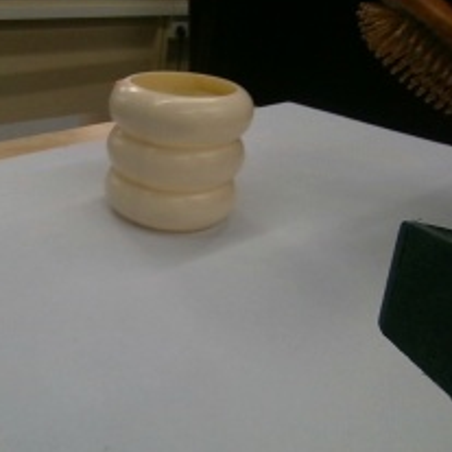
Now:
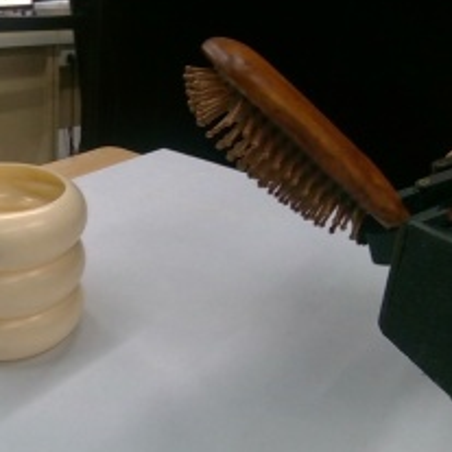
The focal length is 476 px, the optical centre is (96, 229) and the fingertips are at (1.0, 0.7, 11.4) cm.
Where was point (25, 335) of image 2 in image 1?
[189, 209]
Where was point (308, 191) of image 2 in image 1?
out of view
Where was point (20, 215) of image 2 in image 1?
[201, 100]
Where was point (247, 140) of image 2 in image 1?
[411, 49]
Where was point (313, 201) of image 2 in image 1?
out of view
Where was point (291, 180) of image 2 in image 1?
[448, 78]
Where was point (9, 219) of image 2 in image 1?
[193, 102]
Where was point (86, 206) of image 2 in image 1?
[251, 109]
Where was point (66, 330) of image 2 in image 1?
[220, 215]
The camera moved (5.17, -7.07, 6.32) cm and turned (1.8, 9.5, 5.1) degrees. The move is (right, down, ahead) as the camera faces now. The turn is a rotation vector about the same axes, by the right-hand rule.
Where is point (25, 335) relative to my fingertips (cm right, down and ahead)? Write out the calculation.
Match in image 1: (189, 209)
Lens distortion: small
Without the rotation = (189, 209) rotated by (-1.8, -9.5, -5.1) degrees = (108, 220)
Disparity in y = 220 - 335 = -115 px
Pixels from centre = 220 - 229 = -9 px
Depth = (focal length × move down - pixels from centre × move ahead) / disparity = (476 × (-7.07) - (-9) × 6.32) / (-115) = (-3365.32 - (-56.88)) / (-115) = -3308.44 / (-115) = 28.8 cm
Right of the camera = (x - centre x) × depth / focal length = (25 - 96) × 28.8 / 476 = -4.3 cm
Down from the camera = (y - centre y) × depth / focal length = (335 - 229) × 28.8 / 476 = 6.4 cm
Offset = (right, down, depth) - fingertips = (-4.3, 6.4, 28.8) - (1.0, 0.7, 11.4) = (-5.3, 5.7, 17.4) cm
Between the fingers? no
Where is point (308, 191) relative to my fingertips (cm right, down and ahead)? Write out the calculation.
Match in image 1: out of view, so can't triangulate
Estimated depth ≈ 22.8 cm
Right of the camera ≈ 10.3 cm
Down from the camera ≈ -1.9 cm
Offset = (right, down, depth) - fingertips = (10.3, -1.9, 22.8) - (1.0, 0.7, 11.4) = (9.3, -2.6, 11.4) cm
Between the fingers? no
